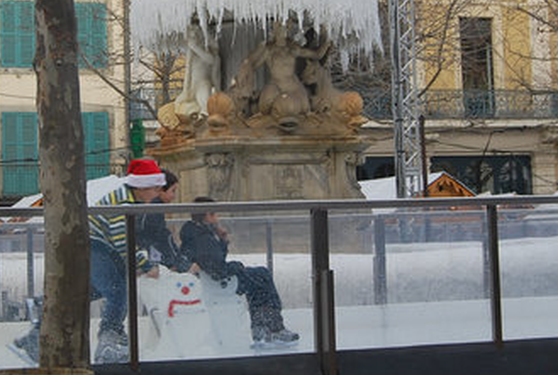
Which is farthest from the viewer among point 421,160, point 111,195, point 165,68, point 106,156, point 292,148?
point 106,156

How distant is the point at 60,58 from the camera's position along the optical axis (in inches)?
177

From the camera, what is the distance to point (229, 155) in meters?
15.4

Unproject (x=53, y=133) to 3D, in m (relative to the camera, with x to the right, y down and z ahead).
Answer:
(-0.75, -0.18, 4.50)

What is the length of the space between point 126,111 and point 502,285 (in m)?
28.9

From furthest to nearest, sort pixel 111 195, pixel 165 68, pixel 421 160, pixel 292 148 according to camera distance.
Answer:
1. pixel 165 68
2. pixel 421 160
3. pixel 292 148
4. pixel 111 195

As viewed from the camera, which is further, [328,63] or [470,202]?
[328,63]

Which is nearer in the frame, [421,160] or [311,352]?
[311,352]

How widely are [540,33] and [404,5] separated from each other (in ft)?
67.6

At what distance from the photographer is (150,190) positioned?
734cm

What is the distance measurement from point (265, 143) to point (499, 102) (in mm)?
27995

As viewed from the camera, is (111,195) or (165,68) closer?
(111,195)

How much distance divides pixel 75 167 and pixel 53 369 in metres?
0.68

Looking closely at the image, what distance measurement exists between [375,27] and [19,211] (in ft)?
29.3

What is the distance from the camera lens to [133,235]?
6.40 metres

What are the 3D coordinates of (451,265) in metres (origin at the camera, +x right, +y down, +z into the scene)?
(0.88, 0.39, 7.03)

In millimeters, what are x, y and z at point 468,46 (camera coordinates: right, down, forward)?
(5741, -4266, 41225)

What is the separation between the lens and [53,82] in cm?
450

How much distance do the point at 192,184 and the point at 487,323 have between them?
903 centimetres

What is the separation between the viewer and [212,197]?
50.5 feet

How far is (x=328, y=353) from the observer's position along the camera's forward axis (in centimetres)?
669

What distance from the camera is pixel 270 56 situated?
15.7 m

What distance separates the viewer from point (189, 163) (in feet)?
51.5
